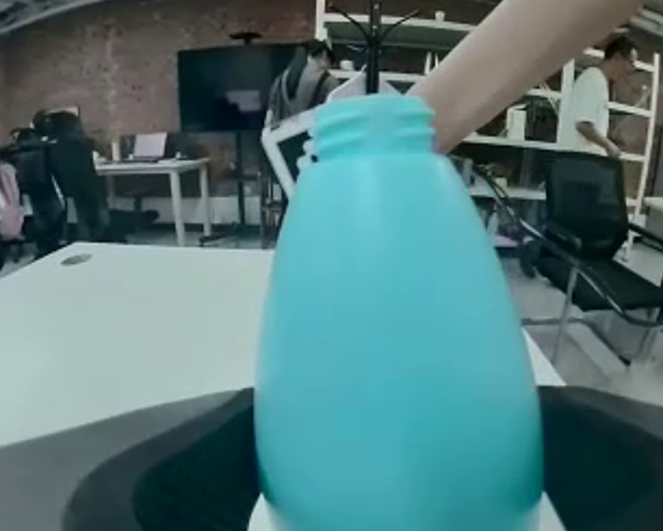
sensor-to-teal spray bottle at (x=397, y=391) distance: 0.06 meters
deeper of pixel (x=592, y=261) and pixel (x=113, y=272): Pixel (x=592, y=261)
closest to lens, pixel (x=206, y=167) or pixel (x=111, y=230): Pixel (x=111, y=230)
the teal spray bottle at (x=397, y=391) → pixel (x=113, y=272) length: 0.59 meters
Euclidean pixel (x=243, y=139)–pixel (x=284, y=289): 3.02 meters
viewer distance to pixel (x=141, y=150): 2.97 meters
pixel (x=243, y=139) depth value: 2.78 meters
